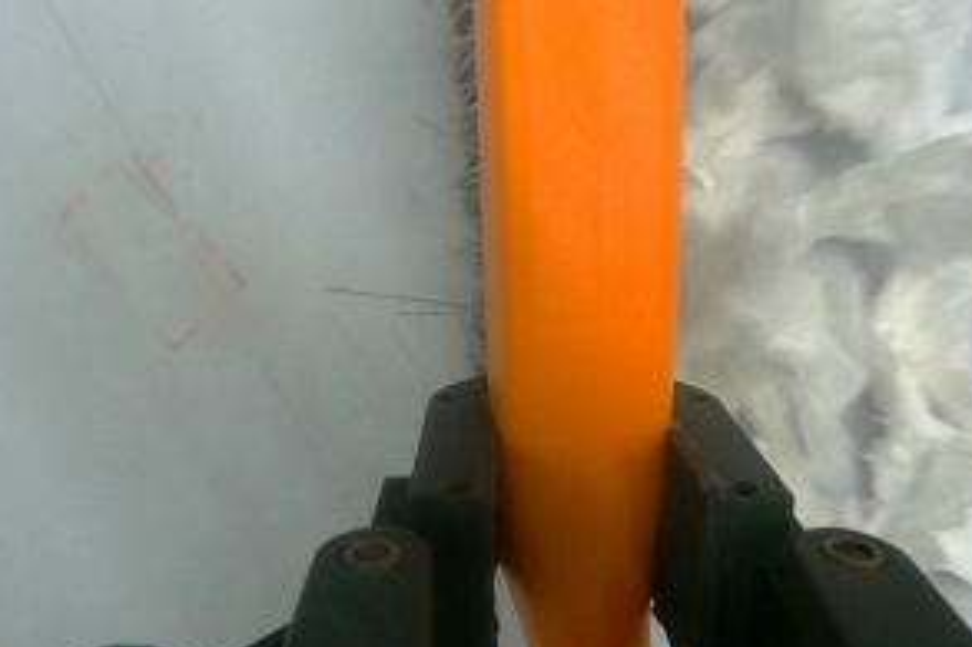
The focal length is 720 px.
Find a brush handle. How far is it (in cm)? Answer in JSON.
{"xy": [578, 58], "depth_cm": 7.7}
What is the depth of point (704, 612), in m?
0.077
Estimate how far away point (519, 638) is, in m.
0.164
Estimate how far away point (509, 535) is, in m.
0.093
